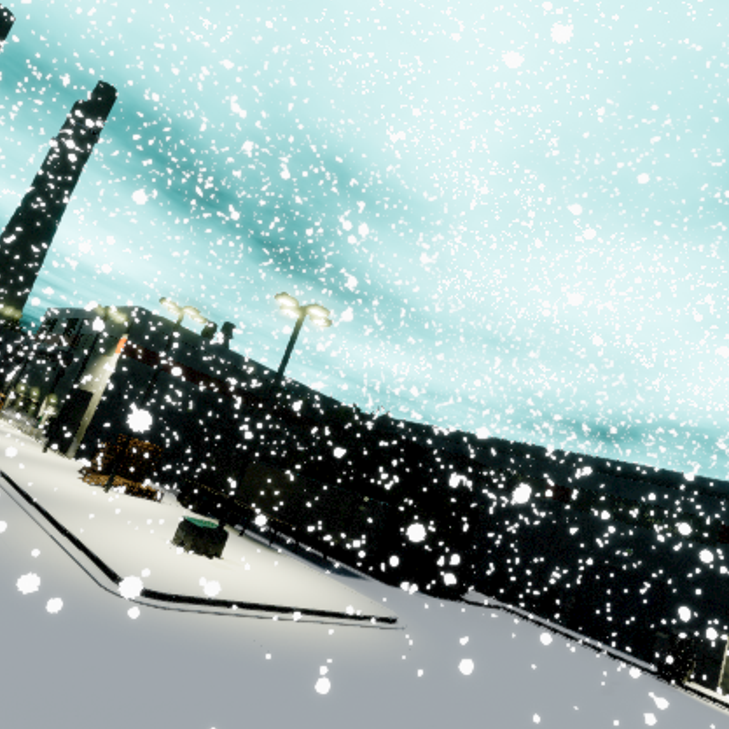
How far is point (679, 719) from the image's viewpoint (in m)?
19.1

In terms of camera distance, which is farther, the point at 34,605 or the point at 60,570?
the point at 60,570

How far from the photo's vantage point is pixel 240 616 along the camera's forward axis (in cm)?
1518

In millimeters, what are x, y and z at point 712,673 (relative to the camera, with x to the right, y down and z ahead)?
(18054, 16114, 26721)

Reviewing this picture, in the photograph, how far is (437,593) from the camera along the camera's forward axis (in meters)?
30.1

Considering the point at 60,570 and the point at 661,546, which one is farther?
the point at 661,546

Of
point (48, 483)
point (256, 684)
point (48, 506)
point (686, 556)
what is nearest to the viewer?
point (256, 684)

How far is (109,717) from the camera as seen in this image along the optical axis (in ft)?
26.8

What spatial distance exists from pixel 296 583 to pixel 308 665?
7.86 meters

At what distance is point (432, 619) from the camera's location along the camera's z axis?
2336 centimetres

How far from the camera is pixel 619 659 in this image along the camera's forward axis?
92.1ft

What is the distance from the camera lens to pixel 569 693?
17.9 m

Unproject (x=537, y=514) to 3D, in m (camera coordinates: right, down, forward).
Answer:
(11.46, 10.02, 35.36)

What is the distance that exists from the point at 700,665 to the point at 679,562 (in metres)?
5.30

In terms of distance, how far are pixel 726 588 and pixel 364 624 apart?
21.8 m

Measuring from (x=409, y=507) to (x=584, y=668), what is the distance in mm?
11963

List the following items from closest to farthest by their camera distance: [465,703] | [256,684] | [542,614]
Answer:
[256,684] < [465,703] < [542,614]

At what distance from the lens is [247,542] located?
26.5 m

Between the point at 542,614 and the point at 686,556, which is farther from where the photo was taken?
the point at 542,614

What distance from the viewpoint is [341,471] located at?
36.5 meters

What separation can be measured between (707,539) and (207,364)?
35.3 metres

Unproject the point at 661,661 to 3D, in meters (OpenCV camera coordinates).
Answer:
(15.11, 15.16, 26.41)

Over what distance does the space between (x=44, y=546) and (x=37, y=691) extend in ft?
29.1
